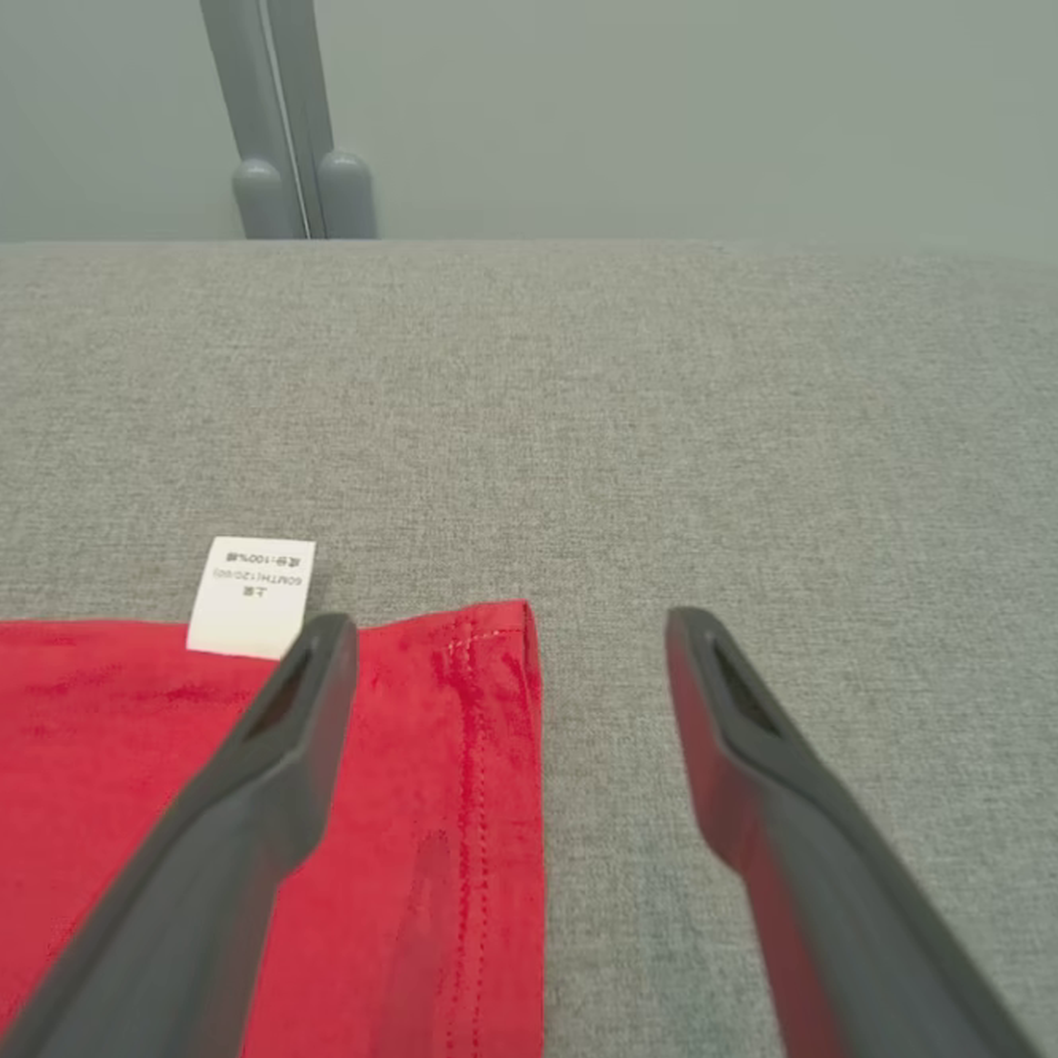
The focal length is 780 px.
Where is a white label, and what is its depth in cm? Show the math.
Position in the image: (247, 622)
Opposite edges: (200, 588), (305, 604)
Apparent span = sqrt((305 - 200)^2 + (604 - 588)^2) = 106 px
Actual span ≈ 2.7 cm
Distance from the camera = focal length * actual span / apparent span = 780 * 2.7 / 106 = 19.9 cm
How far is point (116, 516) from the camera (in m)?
0.219
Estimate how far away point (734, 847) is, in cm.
8.3
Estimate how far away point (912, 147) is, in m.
0.557
